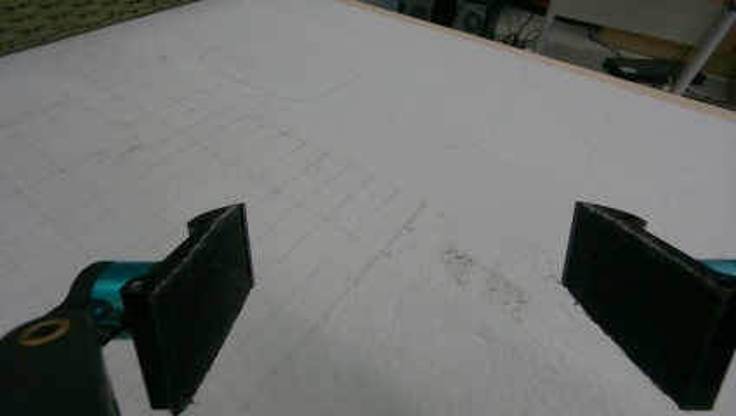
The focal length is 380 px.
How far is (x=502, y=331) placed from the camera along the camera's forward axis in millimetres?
175

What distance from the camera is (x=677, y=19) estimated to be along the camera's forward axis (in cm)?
144.3

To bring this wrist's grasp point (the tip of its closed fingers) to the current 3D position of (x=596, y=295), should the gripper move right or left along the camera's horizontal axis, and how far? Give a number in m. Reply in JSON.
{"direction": "right", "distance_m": 0.044}

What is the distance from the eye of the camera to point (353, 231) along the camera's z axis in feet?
0.699

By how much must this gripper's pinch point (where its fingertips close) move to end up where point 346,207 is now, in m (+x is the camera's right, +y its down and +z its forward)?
(-0.022, -0.007, 0.114)

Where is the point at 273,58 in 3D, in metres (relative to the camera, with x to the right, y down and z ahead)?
(-0.091, -0.144, 0.363)

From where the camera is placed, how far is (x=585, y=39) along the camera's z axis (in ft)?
7.245

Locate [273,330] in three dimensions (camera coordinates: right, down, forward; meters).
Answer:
(-0.042, 0.055, 0.169)

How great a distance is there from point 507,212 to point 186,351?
203 millimetres

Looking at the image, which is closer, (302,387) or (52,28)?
(302,387)

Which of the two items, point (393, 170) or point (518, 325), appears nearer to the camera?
point (518, 325)

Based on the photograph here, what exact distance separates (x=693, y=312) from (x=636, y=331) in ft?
0.048

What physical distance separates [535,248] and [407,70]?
0.222 m

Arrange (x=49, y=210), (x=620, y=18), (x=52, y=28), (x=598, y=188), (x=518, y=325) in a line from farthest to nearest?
(x=620, y=18)
(x=52, y=28)
(x=598, y=188)
(x=49, y=210)
(x=518, y=325)

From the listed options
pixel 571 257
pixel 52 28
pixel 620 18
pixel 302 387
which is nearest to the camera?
pixel 571 257

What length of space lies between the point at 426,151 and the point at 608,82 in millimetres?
238

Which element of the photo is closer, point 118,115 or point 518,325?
point 518,325

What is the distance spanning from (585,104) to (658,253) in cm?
31.5

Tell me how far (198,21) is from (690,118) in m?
0.496

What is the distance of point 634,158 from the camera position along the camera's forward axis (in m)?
0.279

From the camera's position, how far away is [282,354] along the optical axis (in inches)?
6.38

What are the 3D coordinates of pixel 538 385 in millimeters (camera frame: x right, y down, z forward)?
(72, 75, 158)

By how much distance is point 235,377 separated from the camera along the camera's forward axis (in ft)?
0.505

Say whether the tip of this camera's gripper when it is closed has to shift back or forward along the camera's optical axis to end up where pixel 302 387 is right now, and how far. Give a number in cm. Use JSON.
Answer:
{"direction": "forward", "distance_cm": 4.0}

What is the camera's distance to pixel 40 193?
221 millimetres

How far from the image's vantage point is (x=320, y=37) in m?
0.406

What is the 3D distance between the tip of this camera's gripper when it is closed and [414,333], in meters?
0.080
